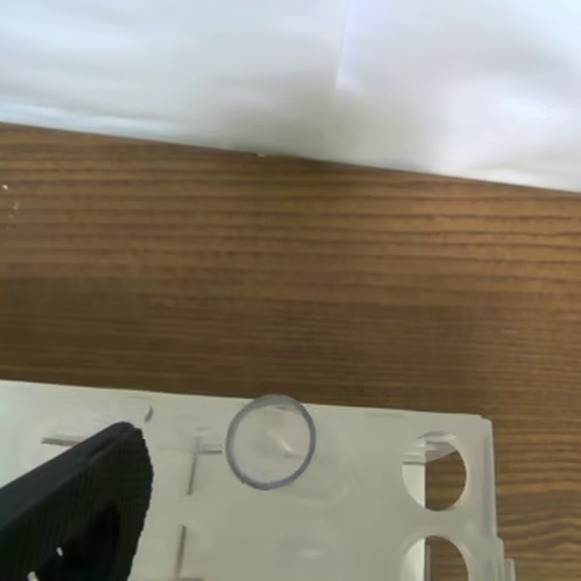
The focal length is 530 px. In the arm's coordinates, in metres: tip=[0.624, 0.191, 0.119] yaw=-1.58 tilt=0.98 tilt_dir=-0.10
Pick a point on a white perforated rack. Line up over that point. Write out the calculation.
White perforated rack: pixel (334, 526)
Going straight down, the gripper lands at: (349, 486)
Error right in the picture: about -0.003 m
Error up in the picture: about -0.009 m
Picture right, in the arm's axes = (cos(yaw), sin(yaw)) = (cos(-1.58), sin(-1.58)) = (-0.009, -1.000)
Picture up, in the arm's axes = (-sin(yaw), cos(yaw)) = (1.000, -0.009)
Move = error right * picture right + error up * picture up = -0.003 * (-0.009, -1.000) + (-0.009) * (1.000, -0.009) = (-0.009, 0.003) m
Goal = tip + move = (0.624, 0.191) + (-0.009, 0.003) = (0.615, 0.194) m
Distance to move = sqrt((-0.009)^2 + 0.003^2) = 0.009 m
Already lined up (within 0.02 m)? 0.009 < 0.02, so yes
